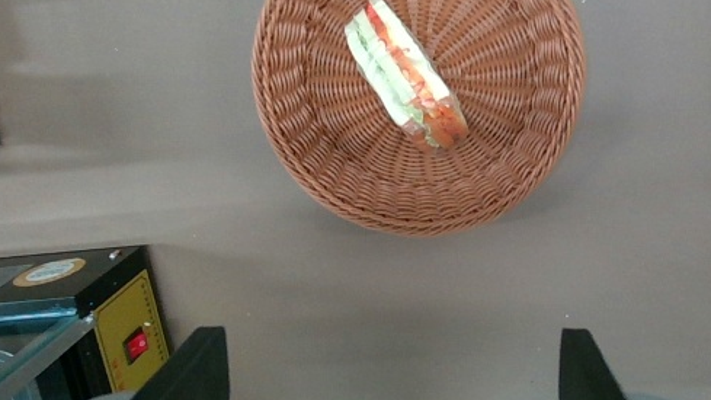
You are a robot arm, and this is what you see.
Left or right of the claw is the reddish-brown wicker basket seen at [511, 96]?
Right
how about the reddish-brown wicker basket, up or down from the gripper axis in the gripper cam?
Up
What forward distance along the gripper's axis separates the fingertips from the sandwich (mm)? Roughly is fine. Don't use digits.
Three hundred millimetres
